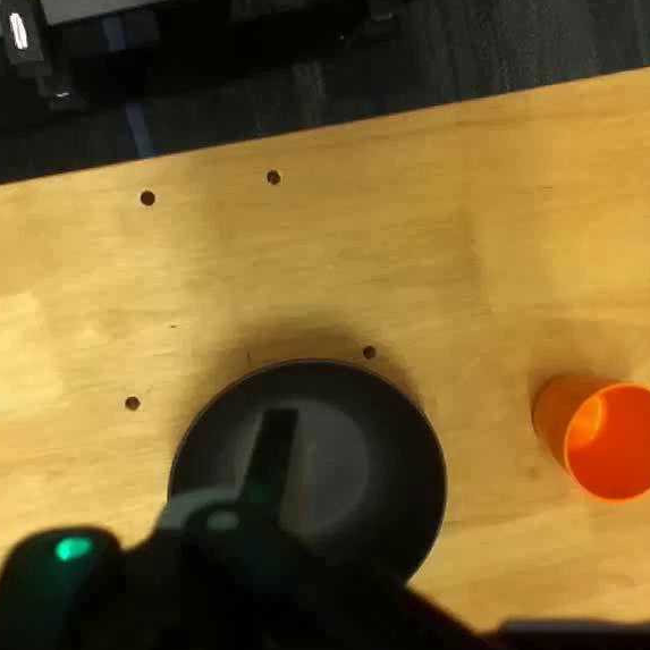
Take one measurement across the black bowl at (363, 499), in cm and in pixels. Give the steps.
Physical span ~ 16.7 cm
Opposite edges: (204, 408), (445, 502)
Span in pixels = sqrt((445 - 204)**2 + (502 - 408)**2) = 259 px
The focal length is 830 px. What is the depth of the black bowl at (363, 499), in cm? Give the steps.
Distance = focal length * physical span / span in pixels = 830 * 16.7 / 259 = 53.5 cm
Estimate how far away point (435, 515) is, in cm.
54.4
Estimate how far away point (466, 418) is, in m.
0.59
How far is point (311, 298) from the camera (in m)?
0.56
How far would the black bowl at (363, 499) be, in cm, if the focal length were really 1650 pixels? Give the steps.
Distance = focal length * physical span / span in pixels = 1650 * 16.7 / 259 = 106.4 cm
